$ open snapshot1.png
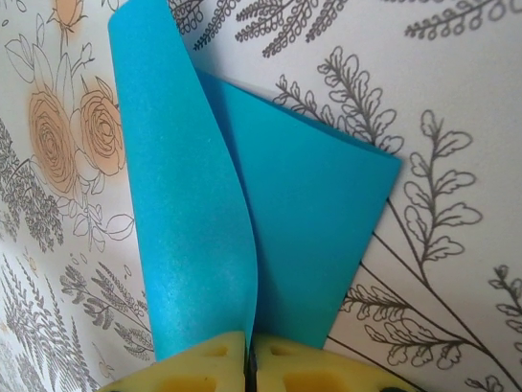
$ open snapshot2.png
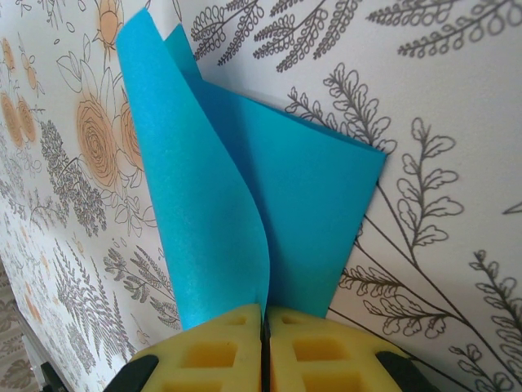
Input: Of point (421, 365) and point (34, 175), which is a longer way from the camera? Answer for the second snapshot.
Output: Point (34, 175) is more distant.
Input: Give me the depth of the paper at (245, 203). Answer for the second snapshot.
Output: It's about 7.9 cm away.
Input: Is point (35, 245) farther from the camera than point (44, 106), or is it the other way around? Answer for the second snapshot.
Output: Point (35, 245) is further away.
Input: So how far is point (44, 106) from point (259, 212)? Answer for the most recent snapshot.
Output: They're about 16.5 cm apart.
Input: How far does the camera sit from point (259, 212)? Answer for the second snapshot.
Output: 7.8 cm.
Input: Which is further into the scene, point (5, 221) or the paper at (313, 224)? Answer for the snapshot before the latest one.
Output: I think point (5, 221).
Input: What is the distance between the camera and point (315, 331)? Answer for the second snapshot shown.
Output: 7.1 cm or so.
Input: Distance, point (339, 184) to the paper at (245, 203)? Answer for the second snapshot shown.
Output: They're about 2.5 cm apart.
